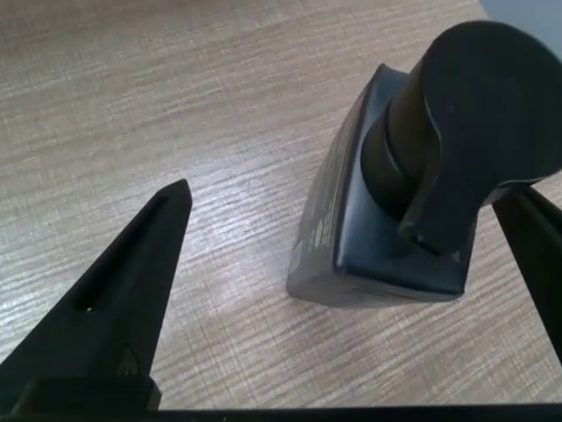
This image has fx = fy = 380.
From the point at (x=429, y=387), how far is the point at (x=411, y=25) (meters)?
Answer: 0.204 metres.
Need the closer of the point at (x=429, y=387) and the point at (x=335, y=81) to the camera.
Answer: The point at (x=429, y=387).
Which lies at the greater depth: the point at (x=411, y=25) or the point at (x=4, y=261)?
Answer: The point at (x=411, y=25).
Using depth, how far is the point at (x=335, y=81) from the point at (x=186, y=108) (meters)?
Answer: 0.081 metres.
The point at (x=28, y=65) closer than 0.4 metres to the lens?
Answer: Yes.
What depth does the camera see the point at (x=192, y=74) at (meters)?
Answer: 0.201 metres.
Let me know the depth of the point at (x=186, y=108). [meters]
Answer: 0.195 metres.
